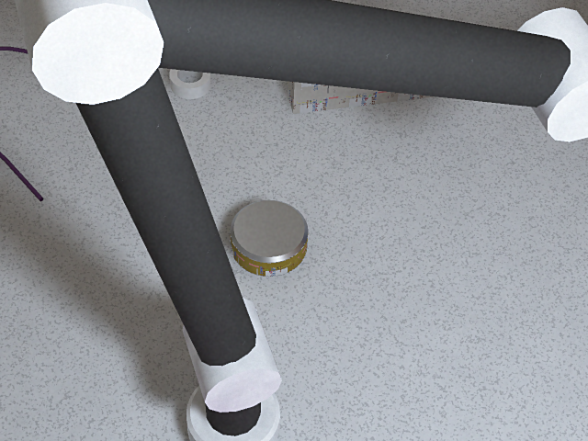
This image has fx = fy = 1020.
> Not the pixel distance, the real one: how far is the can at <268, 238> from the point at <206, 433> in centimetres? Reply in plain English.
Roughly 23.5 centimetres in a straight line.
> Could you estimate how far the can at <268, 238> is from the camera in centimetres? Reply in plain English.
About 109.5 centimetres from the camera.
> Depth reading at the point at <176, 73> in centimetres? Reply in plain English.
Looks like 126.5 centimetres.
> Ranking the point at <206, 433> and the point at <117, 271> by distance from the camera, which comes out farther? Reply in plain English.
The more distant is the point at <117, 271>.
